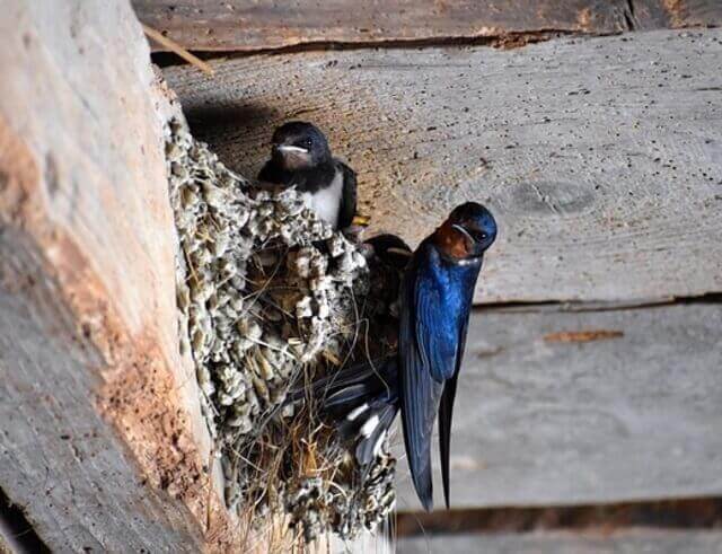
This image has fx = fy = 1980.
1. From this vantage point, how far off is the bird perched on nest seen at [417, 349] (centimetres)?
90.1 centimetres
